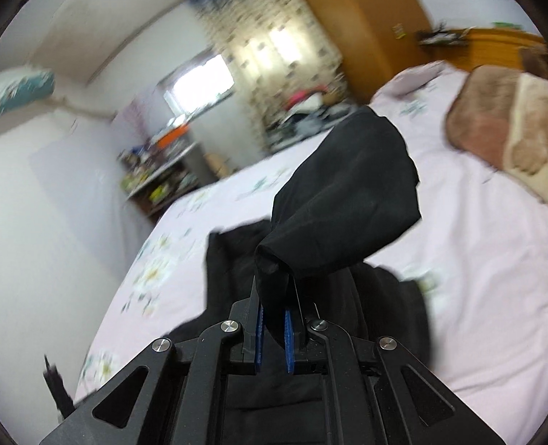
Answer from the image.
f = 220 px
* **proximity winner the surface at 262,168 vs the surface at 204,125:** the surface at 262,168
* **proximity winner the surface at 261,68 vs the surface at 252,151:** the surface at 261,68
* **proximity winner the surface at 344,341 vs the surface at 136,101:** the surface at 344,341
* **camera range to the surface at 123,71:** 5 feet
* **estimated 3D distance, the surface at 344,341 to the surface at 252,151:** 7 feet
